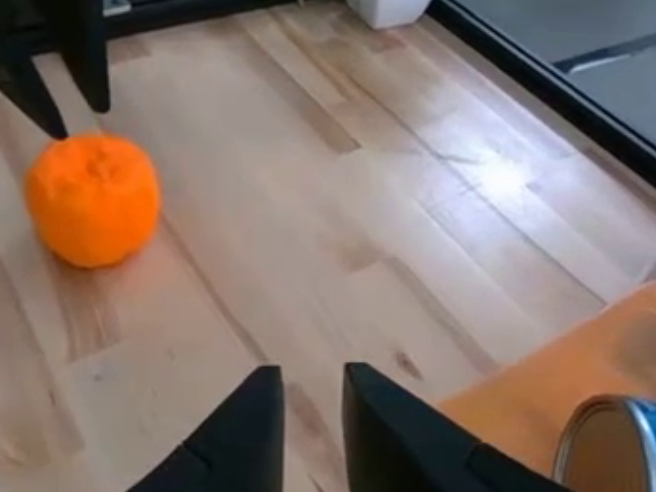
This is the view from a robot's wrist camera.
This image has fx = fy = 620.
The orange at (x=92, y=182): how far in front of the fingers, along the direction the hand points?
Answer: 23.5 cm.
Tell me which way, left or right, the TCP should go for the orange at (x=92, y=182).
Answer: Left.
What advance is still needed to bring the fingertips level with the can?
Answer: 9.8 cm.
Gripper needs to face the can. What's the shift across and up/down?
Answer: Right 13.3 cm / down 8.6 cm.
